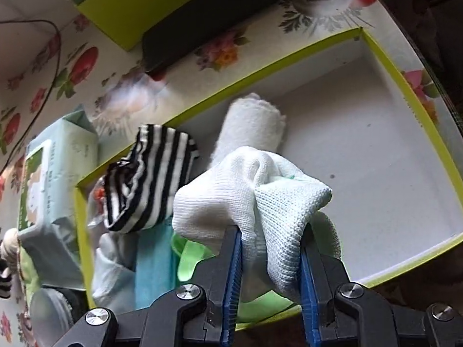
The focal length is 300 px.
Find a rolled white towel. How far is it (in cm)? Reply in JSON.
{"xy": [247, 123], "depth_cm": 19.8}
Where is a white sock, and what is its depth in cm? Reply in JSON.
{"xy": [252, 201], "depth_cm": 11.8}
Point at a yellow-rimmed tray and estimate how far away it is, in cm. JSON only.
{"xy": [422, 113], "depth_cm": 15.6}
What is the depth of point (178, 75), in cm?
28.4
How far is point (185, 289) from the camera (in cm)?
8.0
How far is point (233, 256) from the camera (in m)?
0.099
